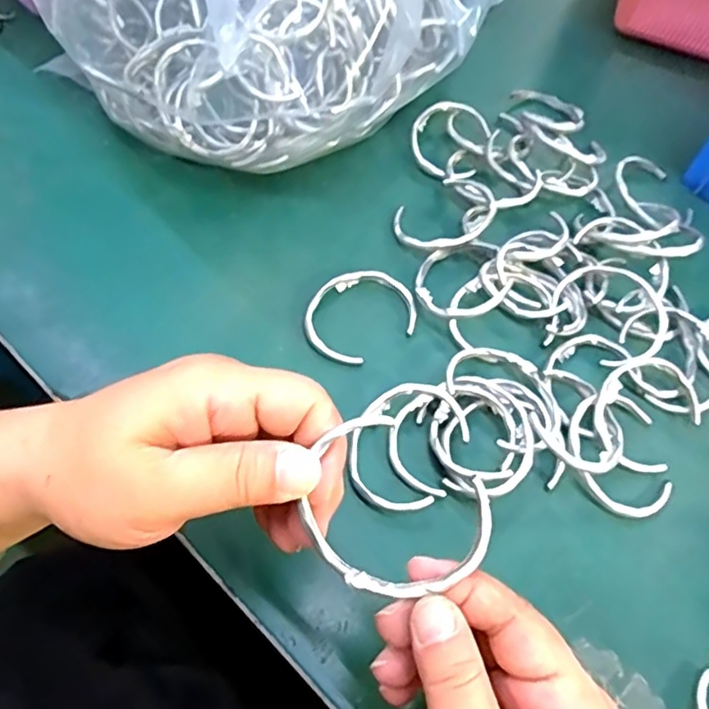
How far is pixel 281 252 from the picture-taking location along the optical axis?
0.377 meters

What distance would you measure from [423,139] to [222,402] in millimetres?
316

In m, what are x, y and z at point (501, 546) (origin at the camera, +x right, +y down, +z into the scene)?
(0.073, 0.095, 0.299)

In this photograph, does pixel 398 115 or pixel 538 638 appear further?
pixel 398 115

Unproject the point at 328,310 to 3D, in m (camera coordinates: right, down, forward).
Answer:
(-0.015, -0.026, 0.358)

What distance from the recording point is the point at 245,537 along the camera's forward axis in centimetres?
28.8

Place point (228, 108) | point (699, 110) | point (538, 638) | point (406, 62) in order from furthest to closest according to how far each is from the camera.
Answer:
1. point (699, 110)
2. point (406, 62)
3. point (228, 108)
4. point (538, 638)

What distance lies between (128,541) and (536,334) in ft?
0.844

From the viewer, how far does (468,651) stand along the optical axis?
198mm

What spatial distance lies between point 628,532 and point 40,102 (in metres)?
0.450

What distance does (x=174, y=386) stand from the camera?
19.6 cm

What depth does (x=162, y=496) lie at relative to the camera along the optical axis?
19.0cm

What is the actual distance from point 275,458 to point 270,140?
0.799 ft

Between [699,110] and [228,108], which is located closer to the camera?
[228,108]

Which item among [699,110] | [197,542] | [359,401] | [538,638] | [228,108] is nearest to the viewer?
[538,638]

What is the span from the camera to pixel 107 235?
14.57 inches

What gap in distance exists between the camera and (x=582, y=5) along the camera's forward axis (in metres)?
0.570

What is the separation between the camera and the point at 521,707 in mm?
198

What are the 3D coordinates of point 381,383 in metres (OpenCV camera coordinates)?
(0.015, 0.016, 0.335)

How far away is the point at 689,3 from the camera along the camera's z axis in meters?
0.489

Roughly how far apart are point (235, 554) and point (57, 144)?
0.949ft

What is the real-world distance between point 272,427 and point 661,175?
15.27 inches

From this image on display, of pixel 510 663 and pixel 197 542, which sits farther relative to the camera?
pixel 197 542
